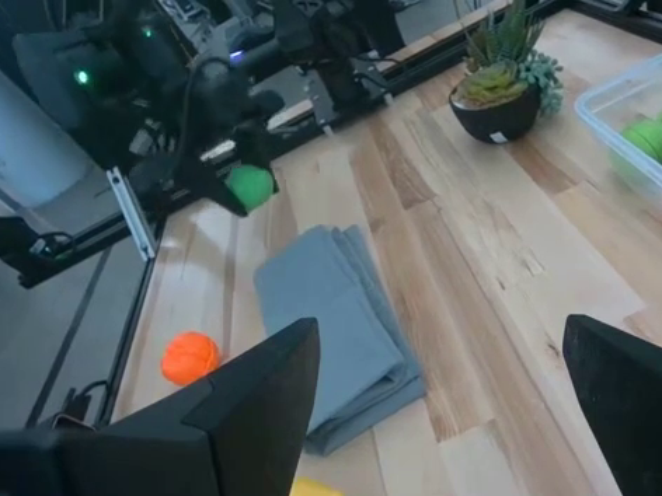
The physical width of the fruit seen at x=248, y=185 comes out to 4.3 cm.
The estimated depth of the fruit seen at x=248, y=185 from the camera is 48.4 cm.
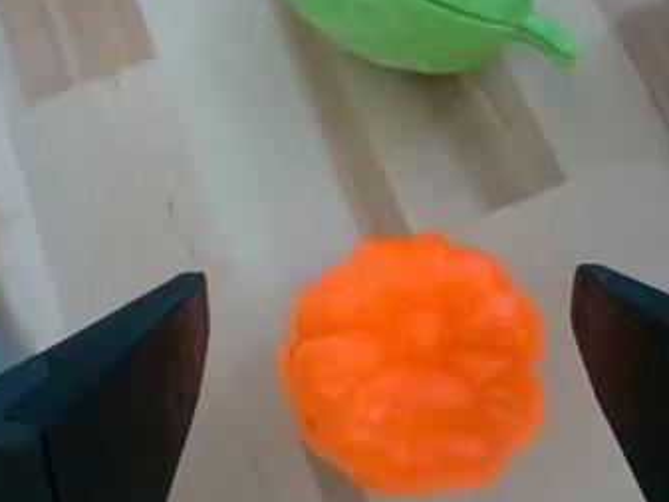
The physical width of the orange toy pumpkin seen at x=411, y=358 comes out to 5.0 cm.
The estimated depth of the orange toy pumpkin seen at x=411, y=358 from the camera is 11.7 cm.
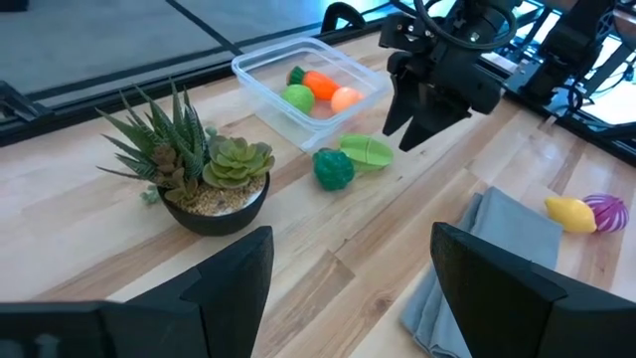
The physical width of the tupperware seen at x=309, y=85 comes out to 15.9 cm.
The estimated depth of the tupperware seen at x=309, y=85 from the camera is 49.3 cm.
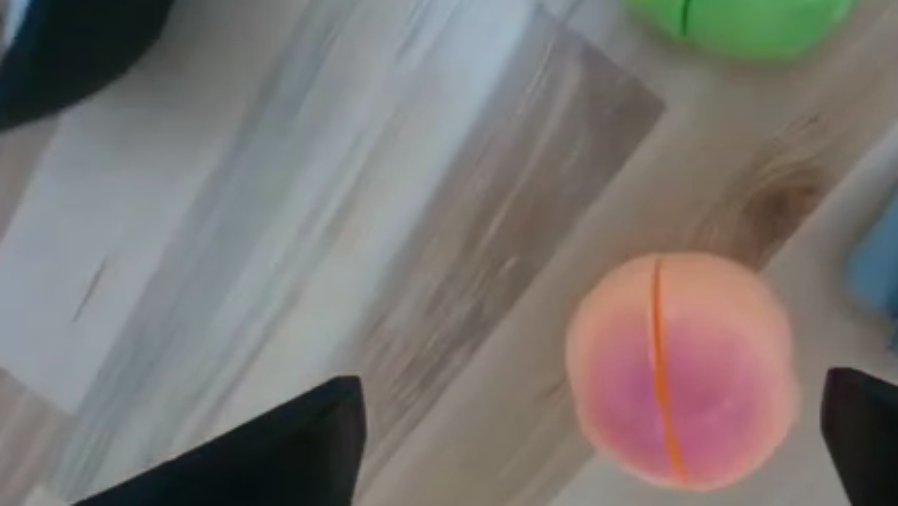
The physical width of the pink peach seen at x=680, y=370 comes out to 4.7 cm.
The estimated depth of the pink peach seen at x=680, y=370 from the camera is 13.3 cm.
